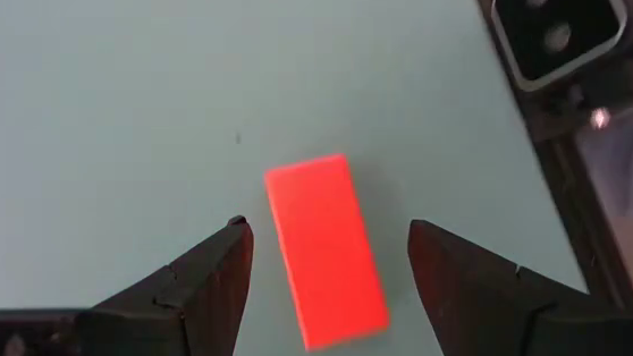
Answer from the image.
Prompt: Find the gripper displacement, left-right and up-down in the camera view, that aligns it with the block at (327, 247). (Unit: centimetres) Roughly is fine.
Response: 0 cm left and 1 cm down

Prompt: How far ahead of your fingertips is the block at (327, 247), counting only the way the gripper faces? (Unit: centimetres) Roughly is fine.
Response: 1 cm

